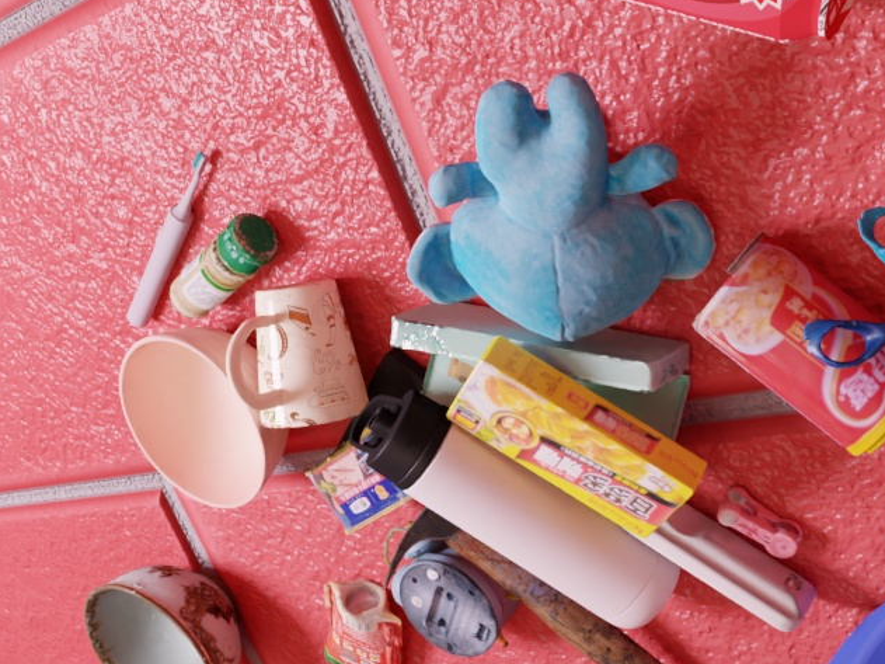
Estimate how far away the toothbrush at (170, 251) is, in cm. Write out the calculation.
Edges: (205, 153), (135, 326)
Actual size parallel to the image plane ~ 14.7 cm
Size in pixels = sqrt((205 - 135)**2 + (326 - 153)**2) = 187 px
Focal length ~ 1290 px
Distance = focal length * actual size / size in pixels = 1290 * 14.7 / 187 = 101.4 cm
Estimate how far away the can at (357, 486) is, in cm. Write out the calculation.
Edges: (340, 442), (398, 508)
Actual size parallel to the image plane ~ 6.6 cm
Size in pixels = sqrt((398 - 340)**2 + (508 - 442)**2) = 88 px
Distance = focal length * actual size / size in pixels = 1290 * 6.6 / 88 = 96.8 cm
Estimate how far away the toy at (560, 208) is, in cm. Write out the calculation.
Edges: (410, 251), (714, 249)
Actual size parallel to the image plane ~ 17.7 cm
Size in pixels = sqrt((714 - 410)**2 + (251 - 249)**2) = 304 px
Distance = focal length * actual size / size in pixels = 1290 * 17.7 / 304 = 75.1 cm
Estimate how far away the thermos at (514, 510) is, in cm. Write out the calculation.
Edges: (364, 409), (660, 610)
Actual size parallel to the image plane ~ 24.6 cm
Size in pixels = sqrt((660 - 364)**2 + (610 - 409)**2) = 358 px
Distance = focal length * actual size / size in pixels = 1290 * 24.6 / 358 = 88.6 cm
